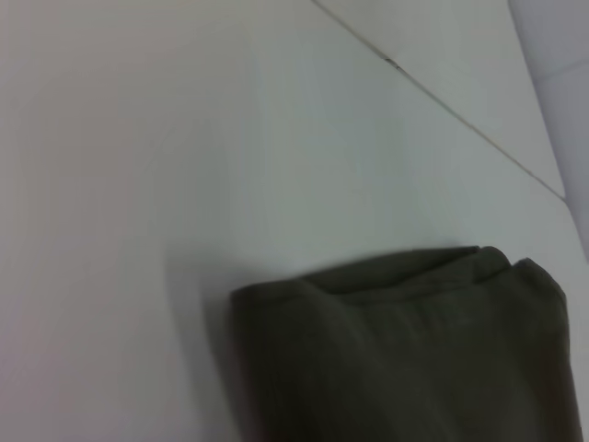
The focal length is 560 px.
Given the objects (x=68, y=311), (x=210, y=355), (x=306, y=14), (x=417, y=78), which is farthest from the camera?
(x=417, y=78)

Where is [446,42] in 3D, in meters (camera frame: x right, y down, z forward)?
(0.146, -0.167, 0.519)

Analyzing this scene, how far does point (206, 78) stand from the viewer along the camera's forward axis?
0.767 ft

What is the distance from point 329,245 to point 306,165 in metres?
0.041

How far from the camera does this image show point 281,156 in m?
0.258

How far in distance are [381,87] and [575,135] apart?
0.474 metres

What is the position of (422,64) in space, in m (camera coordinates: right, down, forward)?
(0.107, -0.127, 0.450)

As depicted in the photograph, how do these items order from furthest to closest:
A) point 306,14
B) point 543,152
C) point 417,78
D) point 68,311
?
point 543,152, point 417,78, point 306,14, point 68,311

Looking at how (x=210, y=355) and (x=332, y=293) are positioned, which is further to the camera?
(x=332, y=293)

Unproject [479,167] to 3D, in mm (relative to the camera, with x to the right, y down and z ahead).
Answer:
(165, -49, 484)

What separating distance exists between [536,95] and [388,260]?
581mm

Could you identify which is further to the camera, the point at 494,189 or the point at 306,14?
the point at 494,189

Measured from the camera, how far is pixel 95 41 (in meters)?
0.194

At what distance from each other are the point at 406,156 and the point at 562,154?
465 mm

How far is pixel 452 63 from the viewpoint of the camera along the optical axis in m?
0.512

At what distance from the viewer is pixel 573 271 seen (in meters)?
0.625

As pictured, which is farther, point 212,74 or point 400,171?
point 400,171

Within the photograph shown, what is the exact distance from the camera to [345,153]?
1.010 ft

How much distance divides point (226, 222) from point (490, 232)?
0.304 m

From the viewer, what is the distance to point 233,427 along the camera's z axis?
186mm

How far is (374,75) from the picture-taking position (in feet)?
1.216

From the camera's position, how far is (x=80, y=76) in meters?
0.184

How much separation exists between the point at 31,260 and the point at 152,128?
6.9cm
